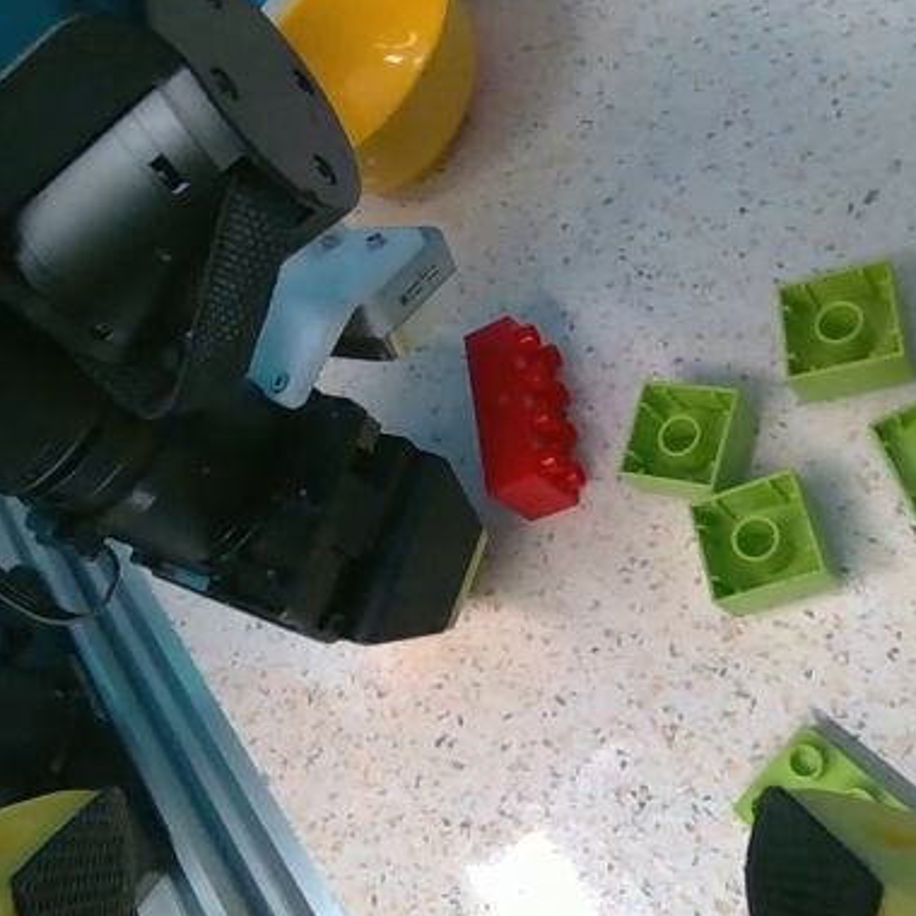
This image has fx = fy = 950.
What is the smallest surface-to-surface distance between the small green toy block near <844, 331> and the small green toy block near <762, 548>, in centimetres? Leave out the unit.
2
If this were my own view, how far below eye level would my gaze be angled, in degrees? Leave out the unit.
51
